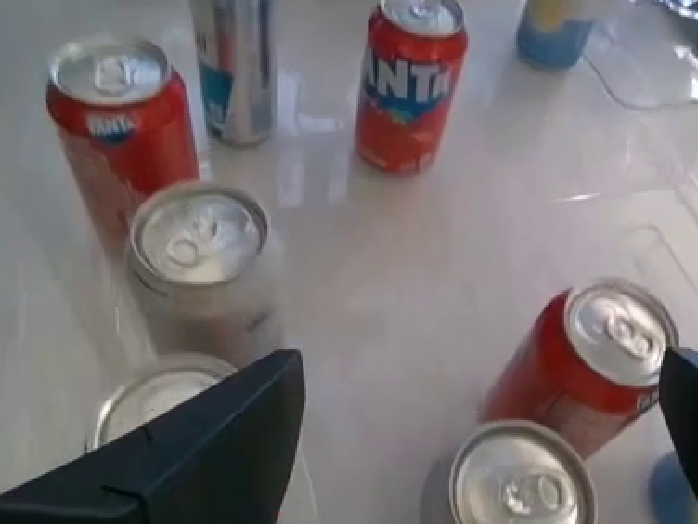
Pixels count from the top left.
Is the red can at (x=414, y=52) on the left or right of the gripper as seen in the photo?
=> The red can at (x=414, y=52)? left.
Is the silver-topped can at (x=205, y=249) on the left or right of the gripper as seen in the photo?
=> The silver-topped can at (x=205, y=249)? left.
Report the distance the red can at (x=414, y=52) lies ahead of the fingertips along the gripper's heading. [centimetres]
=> Close to 29.6 cm.
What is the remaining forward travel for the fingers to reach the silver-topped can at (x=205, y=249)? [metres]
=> 0.140 m ahead.
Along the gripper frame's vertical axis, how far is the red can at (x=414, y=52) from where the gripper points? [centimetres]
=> Shift 5.0 cm up.
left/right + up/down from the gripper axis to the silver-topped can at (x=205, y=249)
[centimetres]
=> Go 10.5 cm left and 2.4 cm down.
